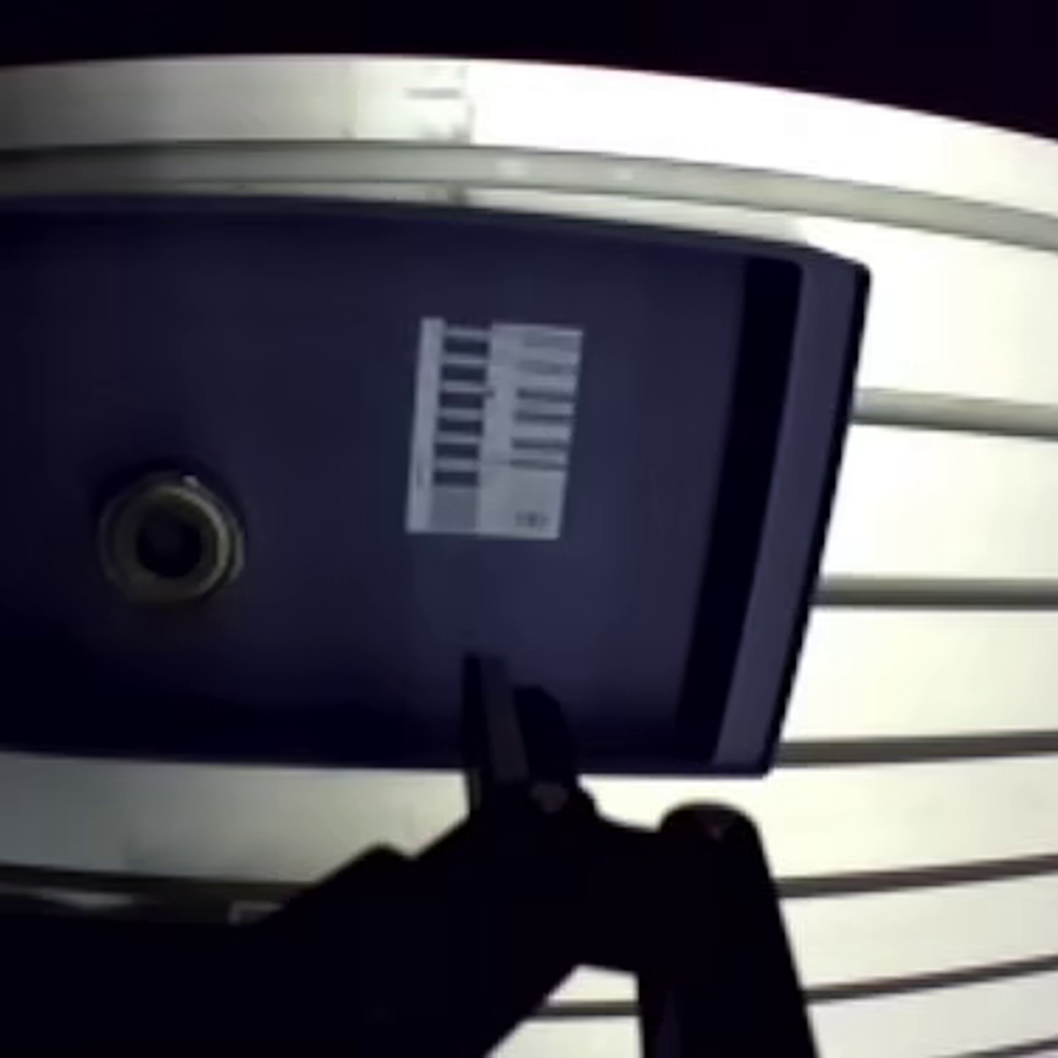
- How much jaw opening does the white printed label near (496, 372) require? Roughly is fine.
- 4 cm
